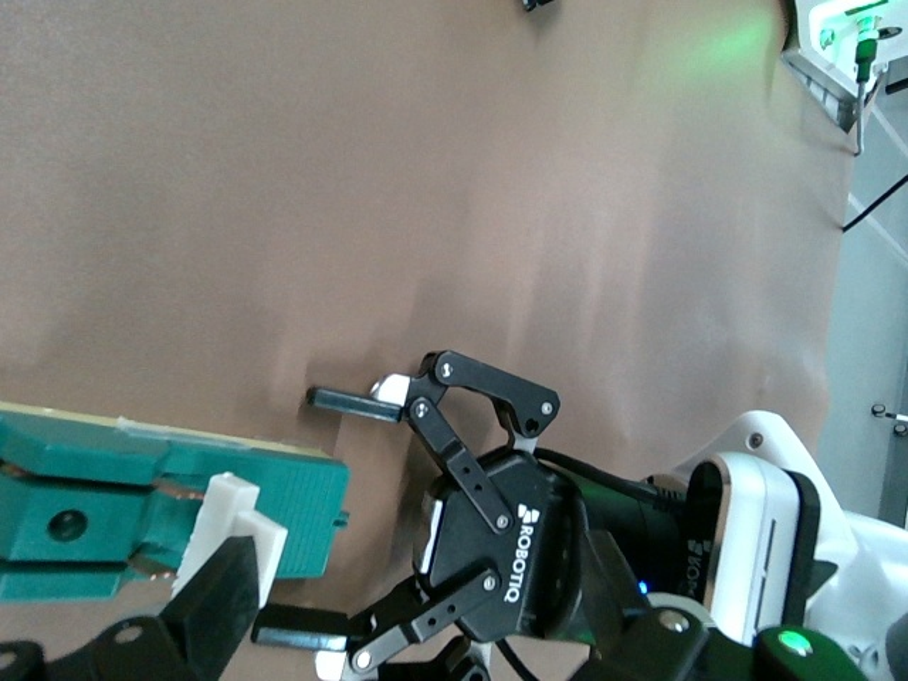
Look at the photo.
Looking through the wrist camera, the vertical separation between the gripper's forward line and the switch located at (172, 490) is 12 millimeters up.
Relative to the end effector, the switch located at (172, 490) falls on the left.
The forward distance from the fingertips along the gripper's pointing direction to the switch located at (172, 490) is 10 millimeters.
